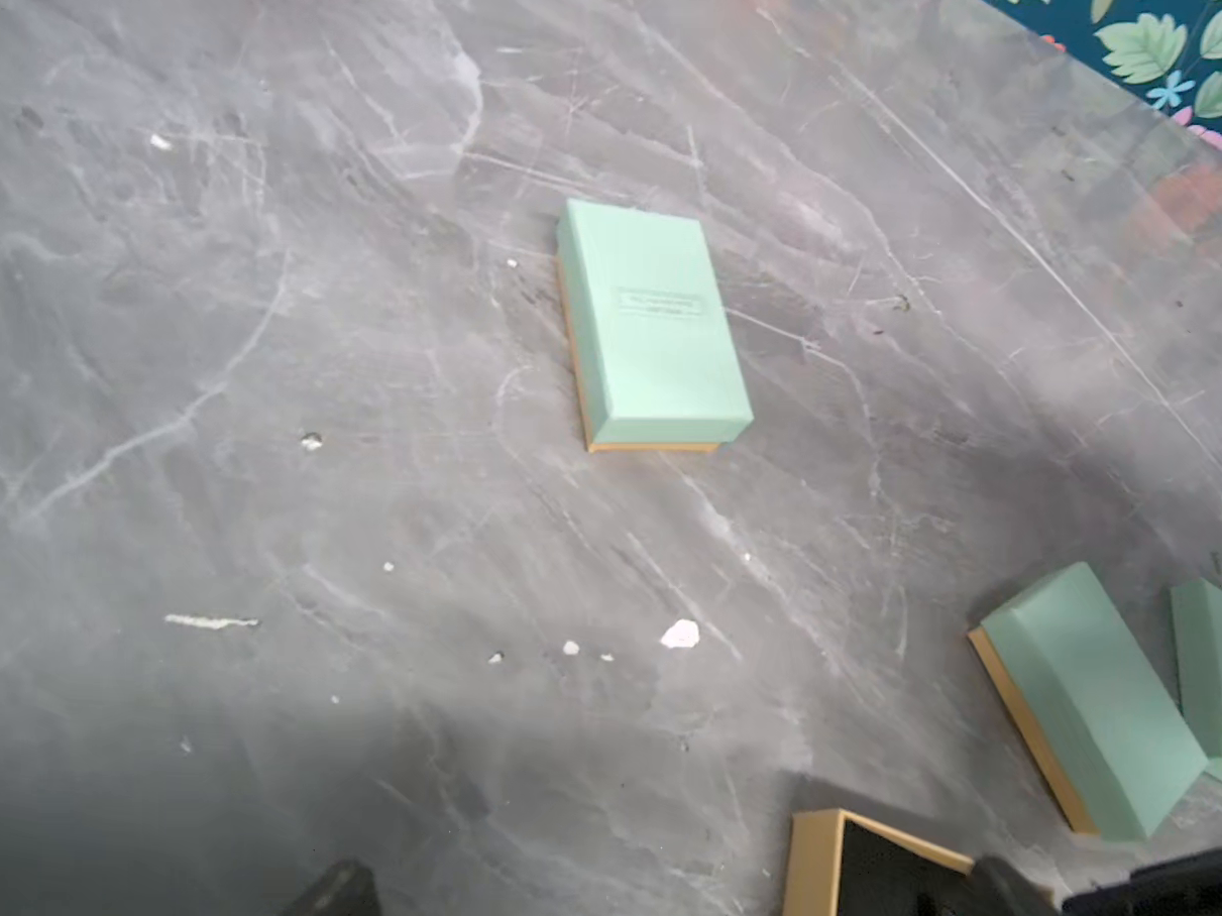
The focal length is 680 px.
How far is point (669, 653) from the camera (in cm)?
20.7
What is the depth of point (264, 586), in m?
0.170
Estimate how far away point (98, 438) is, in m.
0.169
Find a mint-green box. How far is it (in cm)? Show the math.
Location: (658, 371)
Edge pixels: (635, 210), (672, 448)
Apparent size = sqrt((672 - 635)^2 + (448 - 210)^2) = 241 px
Physical size ≈ 7.9 cm
Distance from the camera = focal length * physical size / apparent size = 680 * 7.9 / 241 = 22.3 cm
